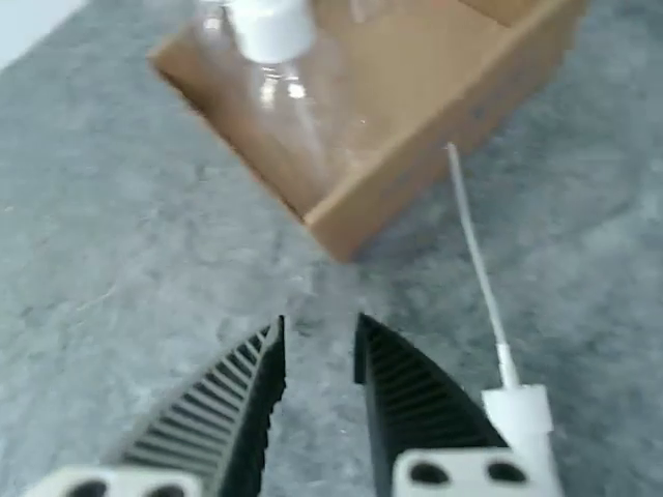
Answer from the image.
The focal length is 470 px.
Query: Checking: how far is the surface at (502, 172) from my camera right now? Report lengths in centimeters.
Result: 21 centimeters
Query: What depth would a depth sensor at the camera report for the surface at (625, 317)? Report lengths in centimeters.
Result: 18 centimeters
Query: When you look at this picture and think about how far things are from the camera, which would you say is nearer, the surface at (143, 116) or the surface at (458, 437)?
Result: the surface at (458, 437)
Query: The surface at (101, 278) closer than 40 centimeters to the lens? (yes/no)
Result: yes
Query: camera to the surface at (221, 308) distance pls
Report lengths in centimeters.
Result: 23 centimeters
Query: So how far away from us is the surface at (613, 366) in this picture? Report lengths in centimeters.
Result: 18 centimeters
